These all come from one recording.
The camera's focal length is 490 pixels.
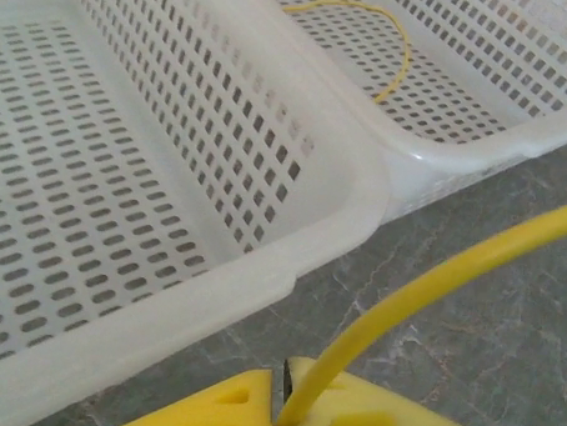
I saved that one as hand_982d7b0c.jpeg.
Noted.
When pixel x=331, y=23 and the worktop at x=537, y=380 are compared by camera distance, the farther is pixel x=331, y=23.
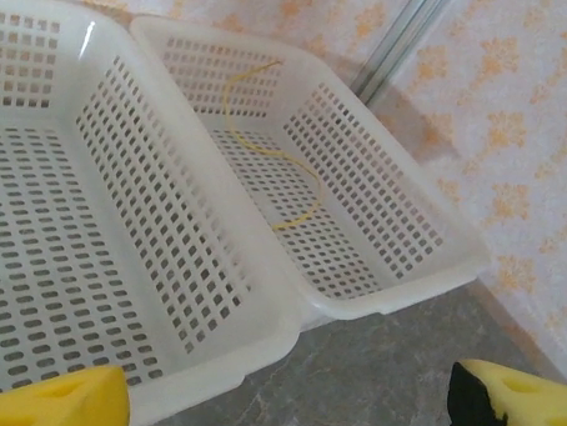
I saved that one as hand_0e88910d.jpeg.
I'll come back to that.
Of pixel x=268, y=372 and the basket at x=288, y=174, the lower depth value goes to pixel x=268, y=372.
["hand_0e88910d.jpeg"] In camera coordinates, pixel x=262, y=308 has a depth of thirty centimetres.
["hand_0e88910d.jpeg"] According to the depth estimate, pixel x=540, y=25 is fifty-nine centimetres from the camera.
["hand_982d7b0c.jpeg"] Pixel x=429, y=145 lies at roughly nineteen centimetres from the camera.
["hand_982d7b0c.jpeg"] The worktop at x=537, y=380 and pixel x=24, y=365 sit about twenty-five centimetres from each other.
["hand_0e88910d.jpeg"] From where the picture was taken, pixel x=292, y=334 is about twenty-eight centimetres away.
